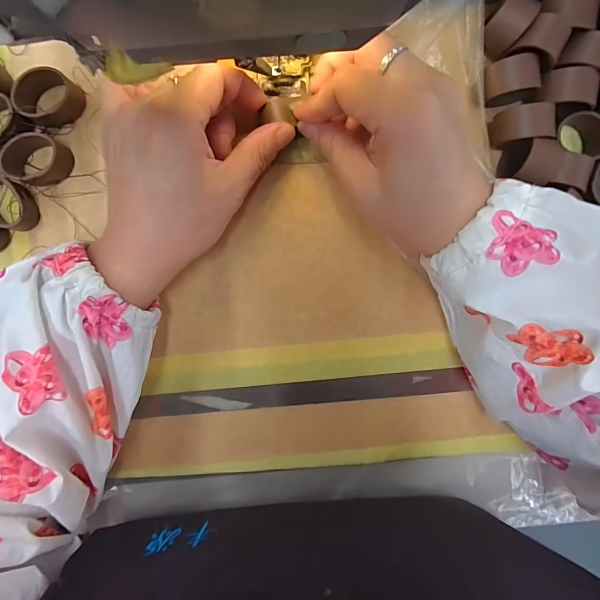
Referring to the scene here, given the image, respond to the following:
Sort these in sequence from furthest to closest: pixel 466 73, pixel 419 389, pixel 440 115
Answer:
1. pixel 419 389
2. pixel 466 73
3. pixel 440 115

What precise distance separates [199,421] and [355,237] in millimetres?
156

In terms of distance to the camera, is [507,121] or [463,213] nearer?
[463,213]

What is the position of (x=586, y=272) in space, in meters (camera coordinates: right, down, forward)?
(0.116, -0.012, 0.146)

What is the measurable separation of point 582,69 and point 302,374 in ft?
0.774

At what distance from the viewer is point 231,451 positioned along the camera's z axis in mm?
227

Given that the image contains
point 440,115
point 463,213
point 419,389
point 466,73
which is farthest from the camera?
point 419,389

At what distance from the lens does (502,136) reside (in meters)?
0.201

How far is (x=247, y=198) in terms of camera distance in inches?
8.17

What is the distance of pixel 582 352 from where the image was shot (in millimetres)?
153

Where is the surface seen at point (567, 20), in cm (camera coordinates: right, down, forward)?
(14.4, -15.1, 18.4)

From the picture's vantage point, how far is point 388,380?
23.1 centimetres

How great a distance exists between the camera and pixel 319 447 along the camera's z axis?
234 mm

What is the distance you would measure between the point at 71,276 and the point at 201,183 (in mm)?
72

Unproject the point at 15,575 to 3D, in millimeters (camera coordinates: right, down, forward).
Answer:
(-128, 123, 155)

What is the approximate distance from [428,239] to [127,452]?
223 millimetres

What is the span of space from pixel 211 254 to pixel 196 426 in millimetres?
112

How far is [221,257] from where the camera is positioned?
0.690 feet

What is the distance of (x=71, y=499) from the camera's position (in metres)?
0.164

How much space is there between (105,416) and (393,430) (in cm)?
17.4

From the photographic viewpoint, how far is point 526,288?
154 millimetres

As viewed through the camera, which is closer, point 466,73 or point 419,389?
point 466,73

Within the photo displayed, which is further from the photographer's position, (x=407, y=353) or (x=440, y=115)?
(x=407, y=353)
